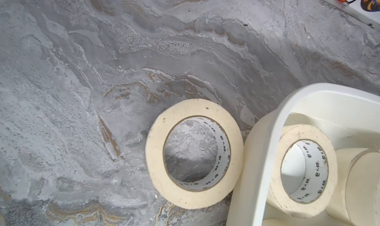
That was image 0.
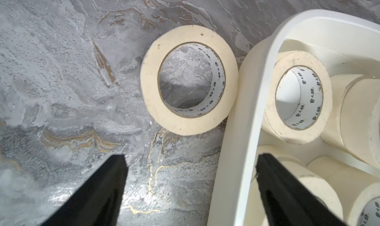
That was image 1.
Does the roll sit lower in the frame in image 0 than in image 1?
Yes

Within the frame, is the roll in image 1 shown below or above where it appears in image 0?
Above

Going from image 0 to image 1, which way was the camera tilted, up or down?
Down

